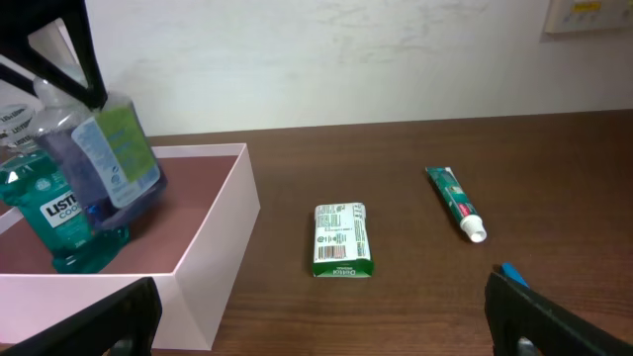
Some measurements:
Dragging the teal toothpaste tube to the left in the image: away from the centre or toward the centre?
(a) away from the centre (b) toward the centre
(b) toward the centre
To push the teal toothpaste tube off the farther of the photo's left and right edges, which side of it do I poke, right or left?
(a) right (b) left
(a) right
Would pushing the green soap packet at (341, 260) toward the bottle at (93, 141) send it rightward in this image?
(a) no (b) yes
(a) no
Suppose an object were set at the exact midpoint of the bottle at (93, 141) and the green soap packet at (341, 260). Would it show up left of the bottle at (93, 141) in the image?
(a) no (b) yes
(a) no
